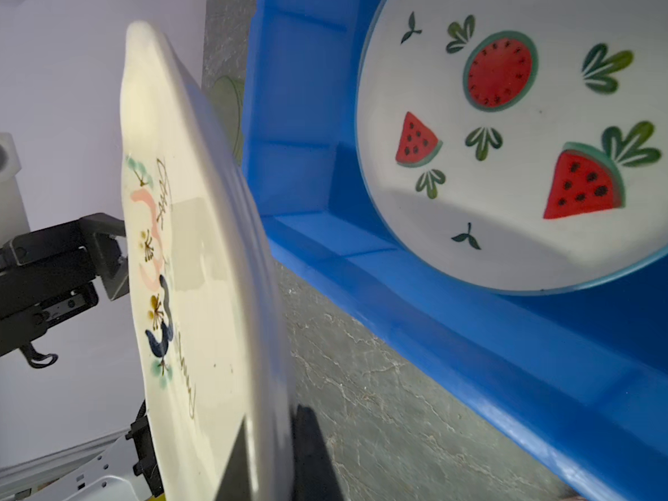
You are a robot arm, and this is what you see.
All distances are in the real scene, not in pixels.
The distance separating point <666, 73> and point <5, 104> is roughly 695mm.
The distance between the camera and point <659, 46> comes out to 164mm.
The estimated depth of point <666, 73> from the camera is 162mm.
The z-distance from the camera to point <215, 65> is 558mm.
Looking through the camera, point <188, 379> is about 120mm away.
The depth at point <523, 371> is 187mm.
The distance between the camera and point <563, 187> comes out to 192mm.
